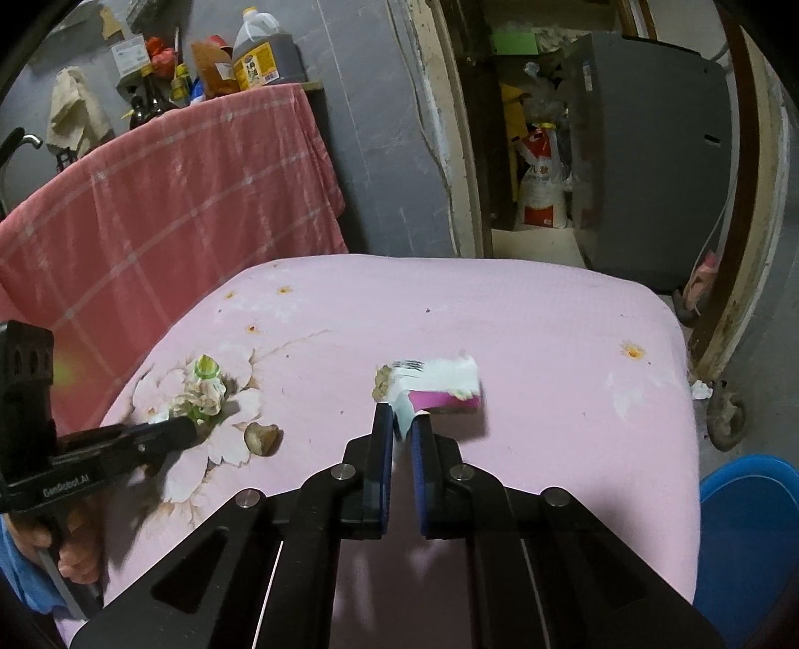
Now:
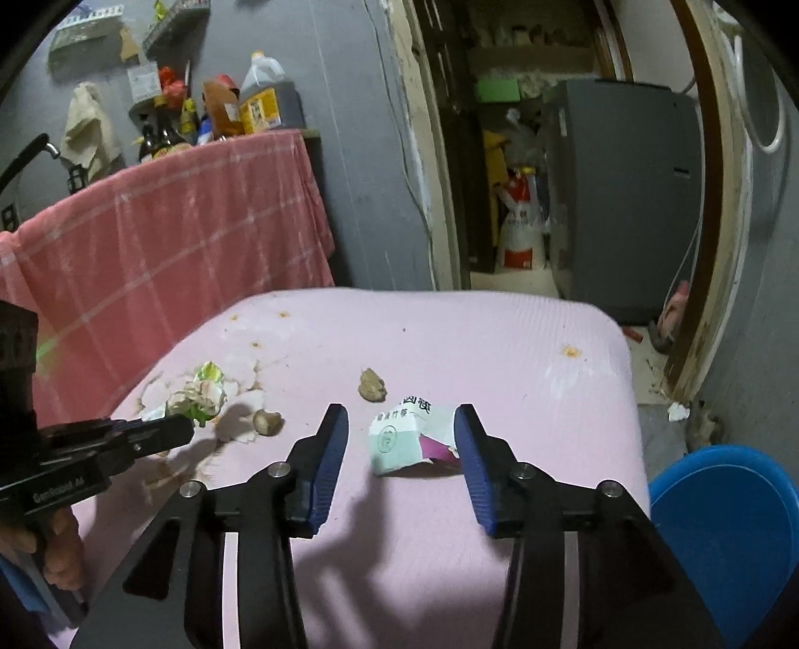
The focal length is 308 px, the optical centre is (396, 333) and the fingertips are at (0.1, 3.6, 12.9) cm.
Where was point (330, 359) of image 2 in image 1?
[339, 348]
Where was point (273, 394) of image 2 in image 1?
[271, 395]
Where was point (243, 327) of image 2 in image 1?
[240, 306]
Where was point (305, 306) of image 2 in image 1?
[311, 279]
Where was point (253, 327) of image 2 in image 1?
[250, 306]
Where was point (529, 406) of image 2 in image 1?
[589, 421]
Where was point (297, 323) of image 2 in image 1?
[301, 300]
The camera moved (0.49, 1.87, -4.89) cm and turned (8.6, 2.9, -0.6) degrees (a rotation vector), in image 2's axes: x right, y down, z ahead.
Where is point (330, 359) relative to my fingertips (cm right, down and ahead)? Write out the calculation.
Same point in image 1: (339, 348)
Lens distortion: small
With the camera's turn undone = (339, 348) rotated by (-8.6, -2.9, 0.6) degrees = (321, 395)
Disparity in y = 395 - 359 = 36 px
Pixels from centre = 395 - 333 = 62 px
Depth = (focal length * move down - pixels from centre * move ahead) / disparity = (308 * 1.87 - 62 * (-4.89)) / 36 = (575.96 - (-303.18)) / 36 = 879.14 / 36 = 24.4 cm
Right of the camera = (x - centre x) * depth / focal length = (330 - 396) * 24.4 / 308 = -5.2 cm
Down from the camera = (y - centre y) * depth / focal length = (359 - 333) * 24.4 / 308 = 2.1 cm
Offset = (right, down, depth) - fingertips = (-5.2, 2.1, 24.4) - (0.1, 3.6, 12.9) = (-5.3, -1.5, 11.5) cm
If I closed now, would that point be between the fingertips? no
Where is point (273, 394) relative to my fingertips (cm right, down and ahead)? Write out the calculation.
Same point in image 1: (271, 395)
Lens distortion: small
With the camera's turn undone = (271, 395) rotated by (-8.6, -2.9, 0.6) degrees = (246, 446)
Disparity in y = 446 - 394 = 52 px
Pixels from centre = 446 - 333 = 113 px
Depth = (focal length * move down - pixels from centre * move ahead) / disparity = (308 * 1.87 - 113 * (-4.89)) / 52 = (575.96 - (-552.57)) / 52 = 1128.53 / 52 = 21.7 cm
Right of the camera ≈ -9.3 cm
Down from the camera ≈ 4.6 cm
Offset = (right, down, depth) - fingertips = (-9.3, 4.6, 21.7) - (0.1, 3.6, 12.9) = (-9.4, 1.0, 8.8) cm
If I closed now, would that point be between the fingertips? no
